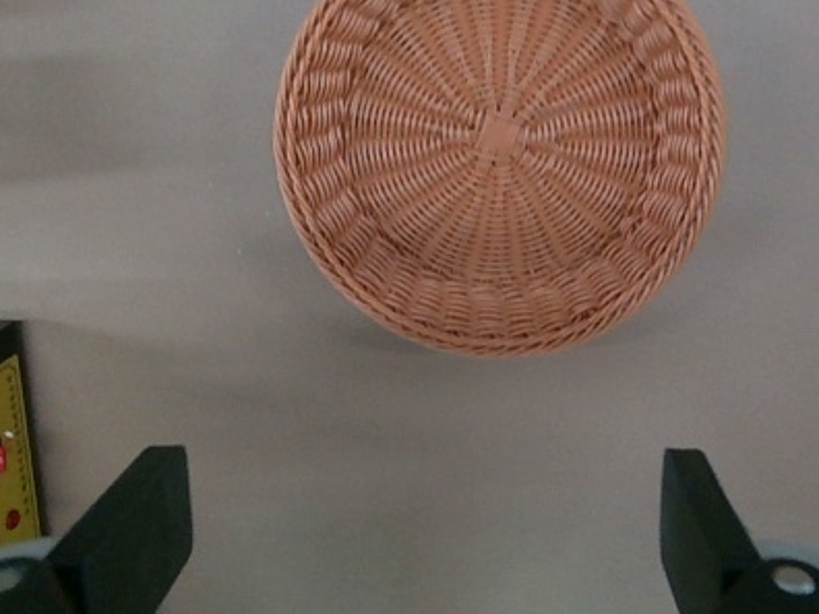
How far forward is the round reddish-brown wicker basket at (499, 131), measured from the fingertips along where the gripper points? About 0.410 m
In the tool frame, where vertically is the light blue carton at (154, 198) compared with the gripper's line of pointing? No light blue carton in this image
